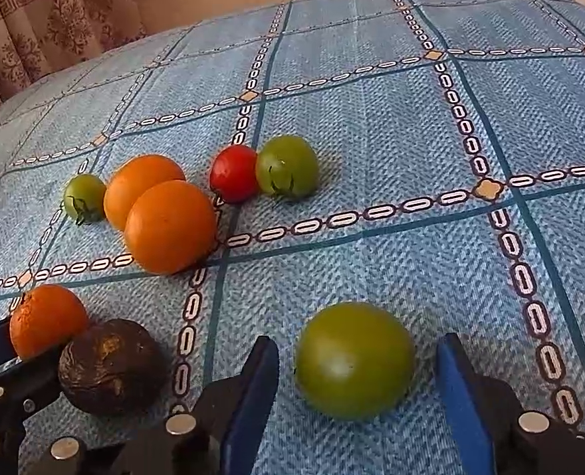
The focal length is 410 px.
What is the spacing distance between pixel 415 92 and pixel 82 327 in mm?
209

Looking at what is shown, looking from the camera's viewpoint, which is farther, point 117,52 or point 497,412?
point 117,52

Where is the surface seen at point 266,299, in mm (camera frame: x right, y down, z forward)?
(-10, 23, 154)

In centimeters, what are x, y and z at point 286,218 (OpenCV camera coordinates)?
(-0.3, -0.8, 18.1)

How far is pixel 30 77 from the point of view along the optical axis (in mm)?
616

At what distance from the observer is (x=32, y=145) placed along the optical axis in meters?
0.32

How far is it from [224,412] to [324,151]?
150 mm

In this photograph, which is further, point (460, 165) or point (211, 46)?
point (211, 46)

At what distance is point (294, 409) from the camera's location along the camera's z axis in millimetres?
123

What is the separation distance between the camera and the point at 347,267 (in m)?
0.15

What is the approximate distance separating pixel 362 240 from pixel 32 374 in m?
0.14

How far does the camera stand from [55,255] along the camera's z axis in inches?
8.24

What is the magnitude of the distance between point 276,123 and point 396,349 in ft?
0.56

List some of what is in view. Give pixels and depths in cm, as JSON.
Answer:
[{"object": "green tomato", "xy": [354, 359], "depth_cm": 9.9}]

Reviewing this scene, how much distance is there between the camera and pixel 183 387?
13.8 cm

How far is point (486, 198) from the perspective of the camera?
6.04 inches

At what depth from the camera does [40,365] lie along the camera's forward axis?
125 millimetres

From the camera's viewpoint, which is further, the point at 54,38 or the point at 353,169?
the point at 54,38
